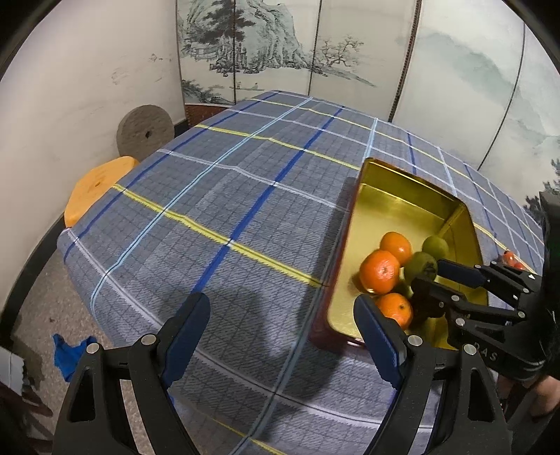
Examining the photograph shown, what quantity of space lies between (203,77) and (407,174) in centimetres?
149.9

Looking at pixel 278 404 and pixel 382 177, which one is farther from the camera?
pixel 382 177

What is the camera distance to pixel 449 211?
0.251 meters

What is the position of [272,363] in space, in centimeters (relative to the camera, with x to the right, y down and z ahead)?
(-0.7, 10.2, 15.0)

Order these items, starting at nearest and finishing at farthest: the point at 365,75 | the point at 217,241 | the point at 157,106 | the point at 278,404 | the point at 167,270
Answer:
1. the point at 278,404
2. the point at 167,270
3. the point at 217,241
4. the point at 365,75
5. the point at 157,106

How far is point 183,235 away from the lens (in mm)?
220

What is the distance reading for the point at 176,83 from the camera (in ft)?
3.866

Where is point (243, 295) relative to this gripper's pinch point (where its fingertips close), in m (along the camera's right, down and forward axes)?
(-0.033, 0.018, 0.055)

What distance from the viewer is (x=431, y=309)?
15.1 centimetres

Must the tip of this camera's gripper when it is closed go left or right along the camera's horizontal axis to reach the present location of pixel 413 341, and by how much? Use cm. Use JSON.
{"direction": "right", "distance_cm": 5.5}

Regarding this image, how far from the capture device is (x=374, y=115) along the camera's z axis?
2.578 feet

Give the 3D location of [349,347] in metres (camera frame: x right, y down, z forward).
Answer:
(0.049, 0.078, 0.132)

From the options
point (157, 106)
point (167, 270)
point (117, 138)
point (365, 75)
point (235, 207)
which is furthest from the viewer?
point (157, 106)

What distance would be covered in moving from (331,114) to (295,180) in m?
0.326

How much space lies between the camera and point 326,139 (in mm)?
377

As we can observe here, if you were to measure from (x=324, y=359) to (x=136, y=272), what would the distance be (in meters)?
0.200

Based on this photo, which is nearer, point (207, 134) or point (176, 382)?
point (176, 382)

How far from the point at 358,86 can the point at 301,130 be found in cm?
67.0

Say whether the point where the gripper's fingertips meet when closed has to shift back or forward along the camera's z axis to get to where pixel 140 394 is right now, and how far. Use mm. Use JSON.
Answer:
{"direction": "back", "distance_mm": 89}

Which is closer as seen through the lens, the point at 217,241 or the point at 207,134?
the point at 217,241

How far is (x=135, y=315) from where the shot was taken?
6.27 inches

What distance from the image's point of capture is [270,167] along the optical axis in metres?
0.304

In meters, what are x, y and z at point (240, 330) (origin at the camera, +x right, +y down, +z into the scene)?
(-0.033, 0.079, 0.166)

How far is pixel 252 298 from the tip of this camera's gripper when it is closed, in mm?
63

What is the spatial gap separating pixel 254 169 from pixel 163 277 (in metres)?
0.191

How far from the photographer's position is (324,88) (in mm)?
890

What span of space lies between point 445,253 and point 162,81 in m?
1.777
